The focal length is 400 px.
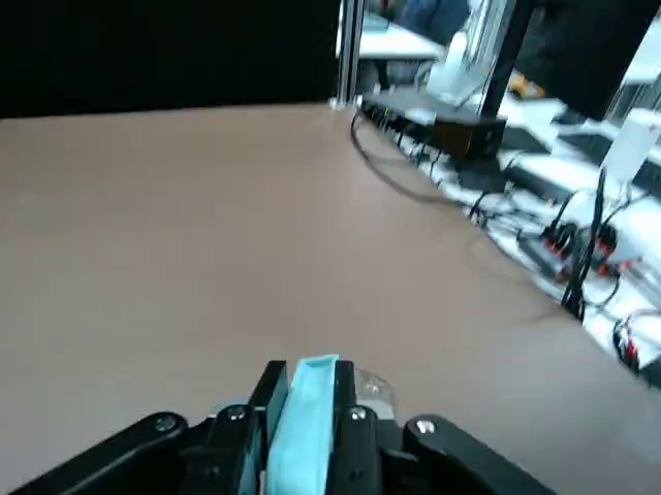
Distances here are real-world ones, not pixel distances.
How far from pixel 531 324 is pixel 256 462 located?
1.714ft

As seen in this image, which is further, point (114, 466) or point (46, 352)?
point (46, 352)

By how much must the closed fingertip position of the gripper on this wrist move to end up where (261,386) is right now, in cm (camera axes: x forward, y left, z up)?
(-2.7, 1.5, 0.8)

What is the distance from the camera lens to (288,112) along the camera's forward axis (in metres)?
1.142

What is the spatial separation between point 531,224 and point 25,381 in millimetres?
789

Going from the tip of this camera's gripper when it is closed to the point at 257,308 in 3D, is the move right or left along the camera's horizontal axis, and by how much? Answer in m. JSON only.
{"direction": "left", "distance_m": 0.088}

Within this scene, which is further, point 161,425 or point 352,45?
point 352,45

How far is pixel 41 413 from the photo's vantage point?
382mm

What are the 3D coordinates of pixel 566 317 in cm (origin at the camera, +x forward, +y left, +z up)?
(55.8, -32.9, -9.0)

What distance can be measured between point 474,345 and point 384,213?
1.040 feet

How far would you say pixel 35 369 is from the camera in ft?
1.377

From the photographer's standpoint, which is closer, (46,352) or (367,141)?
(46,352)

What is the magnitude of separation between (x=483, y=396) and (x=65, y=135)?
3.259 feet

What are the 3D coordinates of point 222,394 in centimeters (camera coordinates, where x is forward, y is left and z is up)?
(41.5, 11.4, -14.7)

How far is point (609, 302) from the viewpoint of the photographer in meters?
0.585

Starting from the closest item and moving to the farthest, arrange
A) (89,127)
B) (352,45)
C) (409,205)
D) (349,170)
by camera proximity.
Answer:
(409,205)
(349,170)
(89,127)
(352,45)

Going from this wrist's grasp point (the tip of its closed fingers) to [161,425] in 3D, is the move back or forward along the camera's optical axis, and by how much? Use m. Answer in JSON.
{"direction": "back", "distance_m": 0.053}

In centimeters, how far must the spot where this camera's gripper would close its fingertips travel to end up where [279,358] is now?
31.6

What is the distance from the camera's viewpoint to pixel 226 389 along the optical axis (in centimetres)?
42.0

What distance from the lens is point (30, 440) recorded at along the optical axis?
36.1cm

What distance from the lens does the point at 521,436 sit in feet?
1.327

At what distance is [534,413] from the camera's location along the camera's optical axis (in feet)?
1.404

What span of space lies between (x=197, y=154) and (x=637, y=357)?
858 millimetres

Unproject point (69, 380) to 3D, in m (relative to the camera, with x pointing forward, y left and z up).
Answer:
(0.413, 0.273, -0.132)

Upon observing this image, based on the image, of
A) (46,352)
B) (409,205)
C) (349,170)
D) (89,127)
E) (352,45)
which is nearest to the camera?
(46,352)

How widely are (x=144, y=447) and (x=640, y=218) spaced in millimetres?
877

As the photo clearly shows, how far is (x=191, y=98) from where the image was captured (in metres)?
1.017
